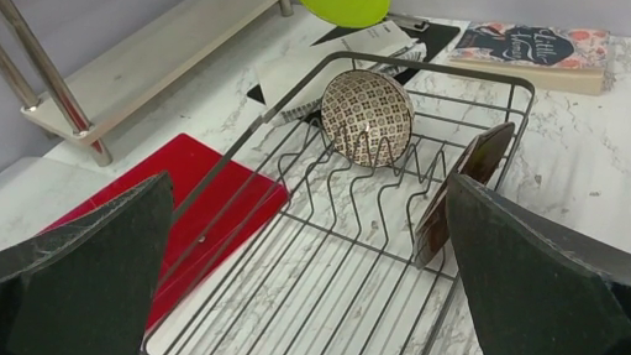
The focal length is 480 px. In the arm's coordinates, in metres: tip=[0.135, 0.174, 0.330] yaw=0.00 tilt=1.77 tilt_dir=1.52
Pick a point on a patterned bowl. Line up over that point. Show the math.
Patterned bowl: pixel (367, 108)
Spot straight below the gripper: below the image
Offset right in the image ≈ 0.014 m
Offset up in the image ≈ 0.331 m
Image right, in the arm's axes = (cos(yaw), sin(yaw)) = (cos(0.00), sin(0.00)) = (1.000, 0.000)
Image up, in the arm's axes = (-sin(yaw), cos(yaw)) = (0.000, 1.000)
Move = offset right × image right + offset up × image up = 0.014 × (1.000, 0.000) + 0.331 × (0.000, 1.000) = (0.014, 0.331) m
Goal = tip + move = (0.135, 0.174) + (0.014, 0.331) = (0.149, 0.505) m
Length of the move = √(0.014² + 0.331²) = 0.331 m
Lined up before the move (within 0.02 m)? 0.331 ≥ 0.02, so no
